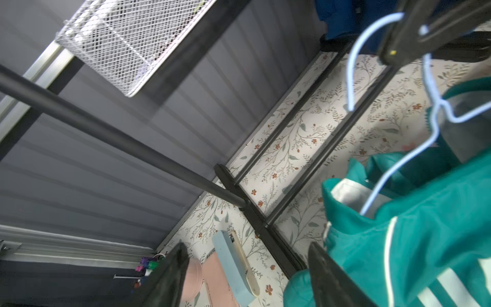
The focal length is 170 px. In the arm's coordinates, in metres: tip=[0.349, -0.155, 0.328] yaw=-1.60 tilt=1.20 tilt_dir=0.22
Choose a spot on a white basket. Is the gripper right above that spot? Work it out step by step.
White basket: pixel (123, 35)
Spot straight below the gripper: (341, 280)
Error right in the image ~ -0.156 m
Error up in the image ~ 0.280 m
Image right, in the arm's axes = (cos(yaw), sin(yaw)) = (cos(-1.60), sin(-1.60)) = (-0.029, -1.000)
Image up, in the arm's axes = (-sin(yaw), cos(yaw)) = (1.000, -0.029)
Move = error right * image right + error up * image up = -0.156 * (-0.029, -1.000) + 0.280 * (1.000, -0.029) = (0.285, 0.148) m
Target = tip + move = (0.349, -0.155) + (0.285, 0.148) = (0.634, -0.007) m
Distance to move = sqrt(0.285**2 + 0.148**2) = 0.321 m
Lined up (within 0.02 m)? 0.321 >= 0.02, so no
